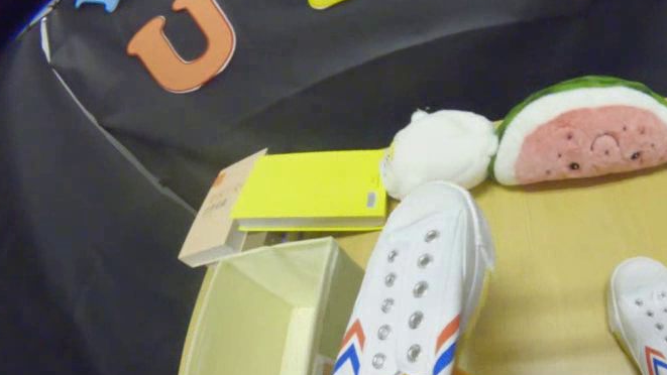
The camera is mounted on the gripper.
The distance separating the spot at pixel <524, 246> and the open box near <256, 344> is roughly 39 centimetres.
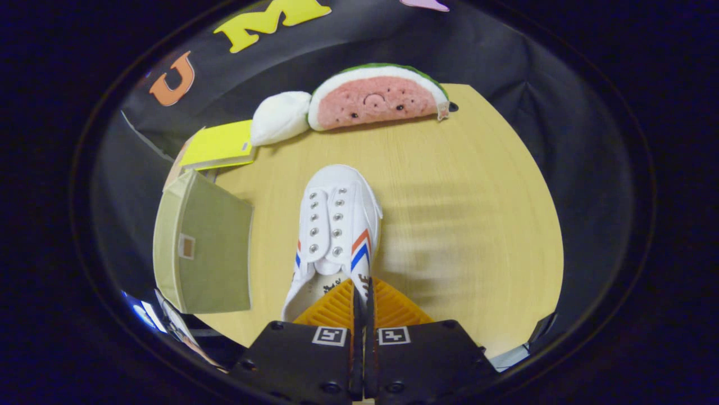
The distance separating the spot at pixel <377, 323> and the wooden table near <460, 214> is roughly 23 centimetres.
